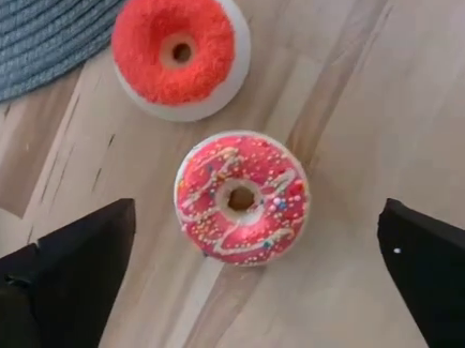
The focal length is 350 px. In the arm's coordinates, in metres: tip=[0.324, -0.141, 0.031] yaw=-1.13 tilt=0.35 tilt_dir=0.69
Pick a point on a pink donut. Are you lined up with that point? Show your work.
Pink donut: at (242, 196)
Going straight down, the gripper lands at: (262, 212)
Error right in the image ≈ -0.008 m
Error up in the image ≈ 0.005 m
Image right, in the arm's axes = (cos(yaw), sin(yaw)) = (cos(-1.13), sin(-1.13)) = (0.427, -0.904)
Image up, in the arm's axes = (-sin(yaw), cos(yaw)) = (0.904, 0.427)
Move = error right × image right + error up × image up = -0.008 × (0.427, -0.904) + 0.005 × (0.904, 0.427) = (0.001, 0.009) m
Goal = tip + move = (0.324, -0.141) + (0.001, 0.009) = (0.325, -0.132) m
Length of the move = √(0.001² + 0.009²) = 0.009 m
Lined up (within 0.02 m)? 0.009 < 0.02, so yes
